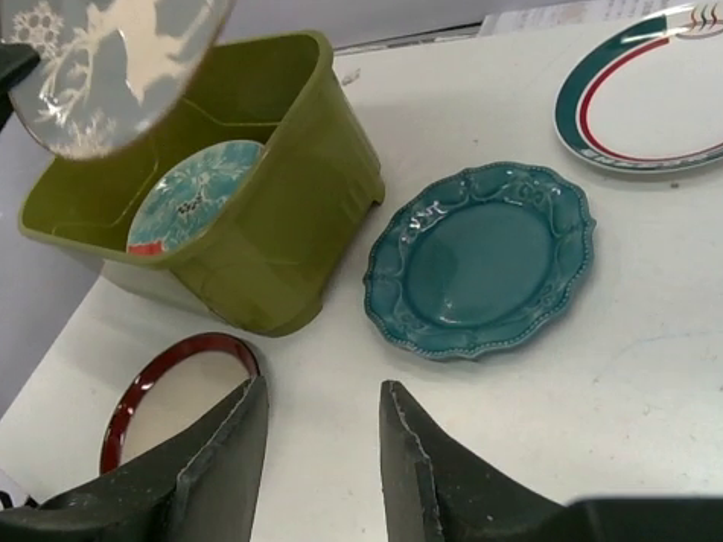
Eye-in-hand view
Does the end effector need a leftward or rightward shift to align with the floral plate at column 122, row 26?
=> left
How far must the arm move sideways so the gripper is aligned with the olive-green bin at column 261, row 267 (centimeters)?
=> left: 7.0
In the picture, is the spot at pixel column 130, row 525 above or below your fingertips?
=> below
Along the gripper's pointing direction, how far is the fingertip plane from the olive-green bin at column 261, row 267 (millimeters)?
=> 283
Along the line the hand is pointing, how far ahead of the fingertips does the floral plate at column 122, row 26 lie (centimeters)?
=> 25.0
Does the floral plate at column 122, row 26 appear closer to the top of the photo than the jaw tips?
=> yes
